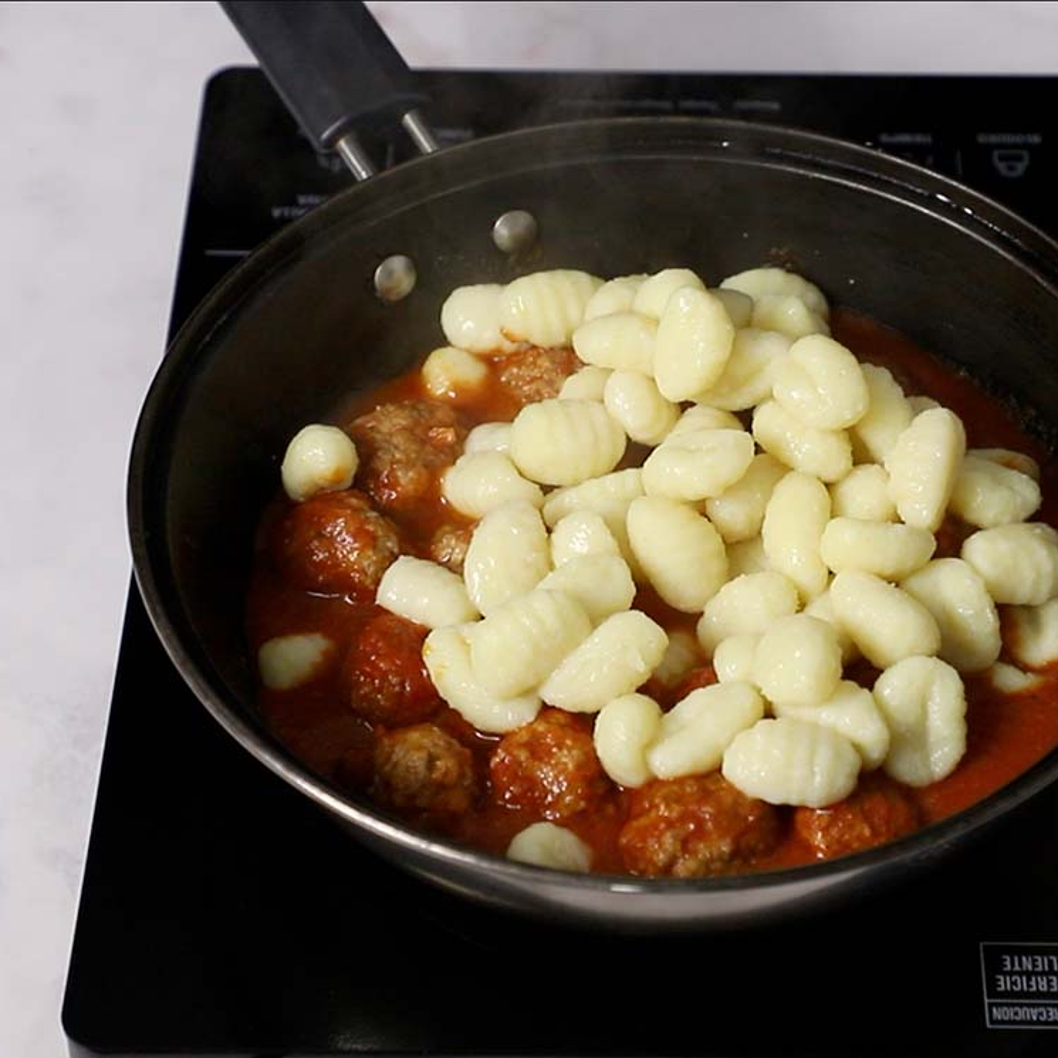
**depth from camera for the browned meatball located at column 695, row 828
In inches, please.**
~27.5 inches

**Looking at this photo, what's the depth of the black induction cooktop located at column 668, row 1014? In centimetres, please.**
~69.1 centimetres

